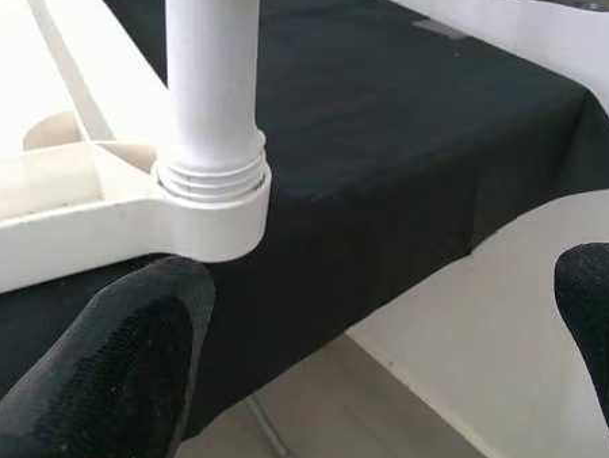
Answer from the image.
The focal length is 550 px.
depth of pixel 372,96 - 48.1 cm
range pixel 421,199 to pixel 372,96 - 12.3 cm
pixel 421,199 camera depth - 40.8 cm
